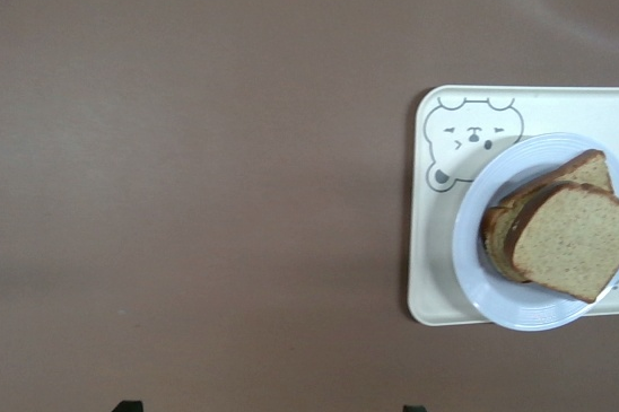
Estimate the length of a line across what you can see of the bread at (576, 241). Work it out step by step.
True size ≈ 11.3 cm
Endpoints: (556, 289), (599, 188)
Size in pixels = sqrt((599 - 556)^2 + (289 - 188)^2) = 110 px
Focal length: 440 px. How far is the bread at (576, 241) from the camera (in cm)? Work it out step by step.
Depth = focal length * true size / size in pixels = 440 * 11.3 / 110 = 45.2 cm
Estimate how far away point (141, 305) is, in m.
0.47
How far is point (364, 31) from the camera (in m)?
0.44
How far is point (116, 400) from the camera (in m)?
0.49
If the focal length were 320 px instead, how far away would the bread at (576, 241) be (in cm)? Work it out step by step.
Depth = focal length * true size / size in pixels = 320 * 11.3 / 110 = 32.9 cm
